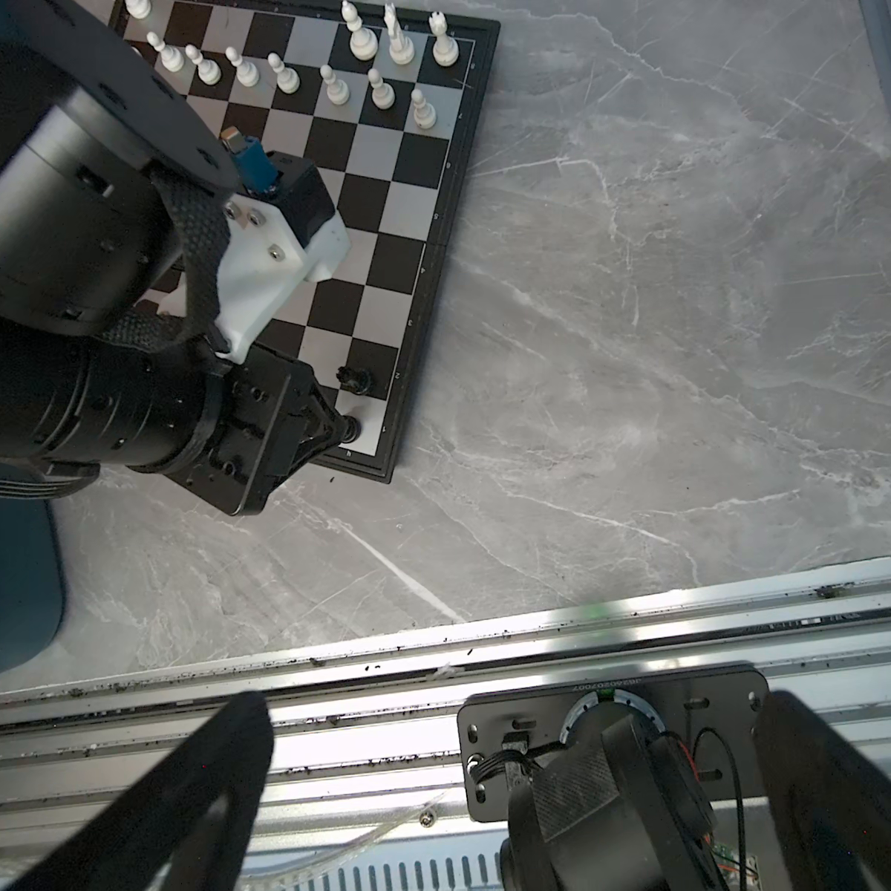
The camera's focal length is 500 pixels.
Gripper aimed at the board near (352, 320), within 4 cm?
no
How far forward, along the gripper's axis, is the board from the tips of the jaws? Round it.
about 29 cm
